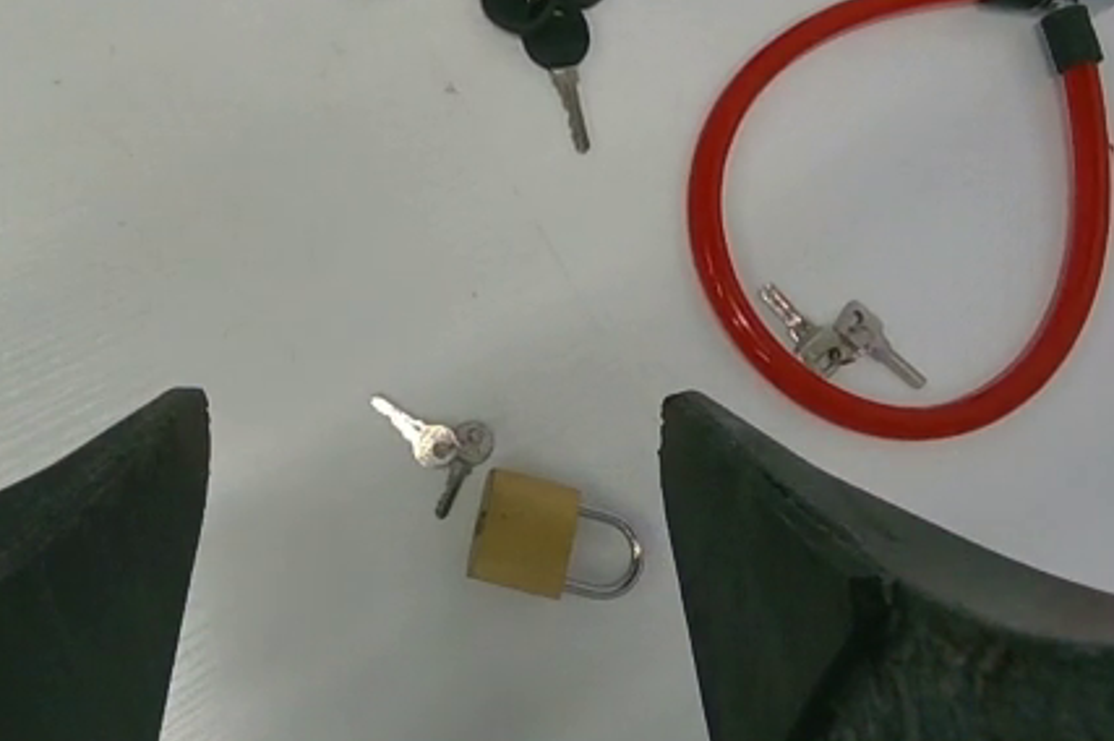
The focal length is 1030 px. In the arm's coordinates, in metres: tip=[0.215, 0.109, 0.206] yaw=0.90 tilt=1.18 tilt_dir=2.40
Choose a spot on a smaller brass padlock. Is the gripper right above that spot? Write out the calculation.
Smaller brass padlock: pixel (530, 515)
Spot straight below the gripper: (343, 524)
Gap right in the image ~ 0.060 m
Gap up in the image ~ 0.003 m
Image right, in the arm's axes = (cos(yaw), sin(yaw)) = (cos(0.90), sin(0.90)) = (0.622, 0.783)
Image up, in the arm's axes = (-sin(yaw), cos(yaw)) = (-0.783, 0.622)
Move = gap right * image right + gap up * image up = 0.060 * (0.622, 0.783) + 0.003 * (-0.783, 0.622) = (0.035, 0.049) m
Target = tip + move = (0.215, 0.109) + (0.035, 0.049) = (0.250, 0.158) m
Distance to move = sqrt(0.035**2 + 0.049**2) = 0.060 m
Lined up (within 0.02 m)? 0.060 >= 0.02, so no
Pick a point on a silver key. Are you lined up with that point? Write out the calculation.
Silver key: pixel (862, 330)
Spot straight below the gripper: (343, 524)
Gap right in the image ~ 0.191 m
Gap up in the image ~ 0.074 m
Image right, in the arm's axes = (cos(yaw), sin(yaw)) = (cos(0.90), sin(0.90)) = (0.622, 0.783)
Image up, in the arm's axes = (-sin(yaw), cos(yaw)) = (-0.783, 0.622)
Move = gap right * image right + gap up * image up = 0.191 * (0.622, 0.783) + 0.074 * (-0.783, 0.622) = (0.061, 0.196) m
Target = tip + move = (0.215, 0.109) + (0.061, 0.196) = (0.276, 0.305) m
Distance to move = sqrt(0.061**2 + 0.196**2) = 0.205 m
Lined up (within 0.02 m)? 0.205 >= 0.02, so no
